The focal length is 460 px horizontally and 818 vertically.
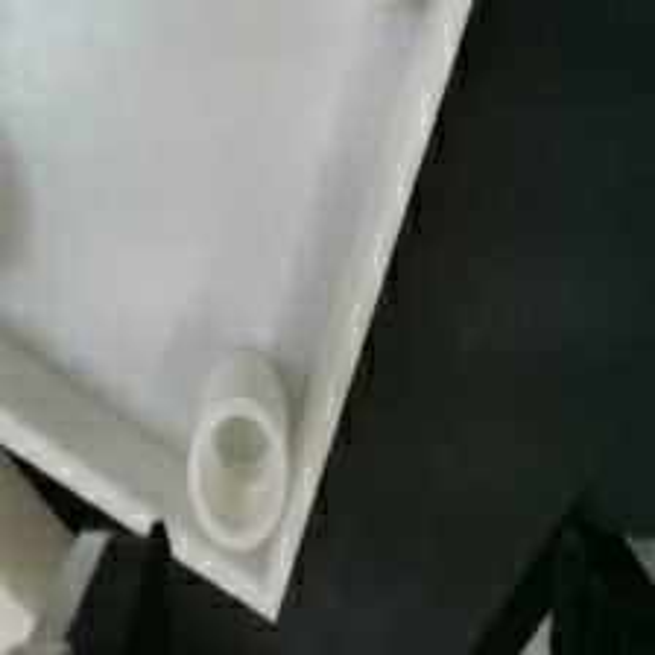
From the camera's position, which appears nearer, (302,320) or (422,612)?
(302,320)

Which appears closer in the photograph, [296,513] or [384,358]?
[296,513]

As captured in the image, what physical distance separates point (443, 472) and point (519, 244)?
6.0cm

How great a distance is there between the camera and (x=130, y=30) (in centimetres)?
15.2

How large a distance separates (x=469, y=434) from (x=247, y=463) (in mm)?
91

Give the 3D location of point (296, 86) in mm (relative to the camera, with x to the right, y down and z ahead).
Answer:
(-12, -46, 159)

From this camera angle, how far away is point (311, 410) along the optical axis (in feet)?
0.544

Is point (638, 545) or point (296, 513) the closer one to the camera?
point (296, 513)

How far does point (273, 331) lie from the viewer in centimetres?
17.4

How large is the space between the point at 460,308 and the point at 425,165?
0.036 meters

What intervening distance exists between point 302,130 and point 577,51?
0.329 ft

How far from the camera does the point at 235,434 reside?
0.581 feet

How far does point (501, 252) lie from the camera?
0.178 metres

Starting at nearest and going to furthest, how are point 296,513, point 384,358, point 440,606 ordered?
point 296,513
point 384,358
point 440,606

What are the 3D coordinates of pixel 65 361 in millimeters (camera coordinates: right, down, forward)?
(-97, 8, 169)

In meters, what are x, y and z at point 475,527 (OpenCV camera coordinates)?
(0.062, 0.050, 0.200)

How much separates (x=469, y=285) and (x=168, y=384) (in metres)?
0.117

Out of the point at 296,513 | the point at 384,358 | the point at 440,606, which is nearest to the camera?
the point at 296,513

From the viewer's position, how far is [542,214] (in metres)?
0.177

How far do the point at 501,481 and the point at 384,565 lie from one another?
5.4 centimetres

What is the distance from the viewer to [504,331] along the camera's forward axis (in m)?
0.185

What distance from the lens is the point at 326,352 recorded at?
0.548 ft

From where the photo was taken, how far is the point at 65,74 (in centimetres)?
15.2
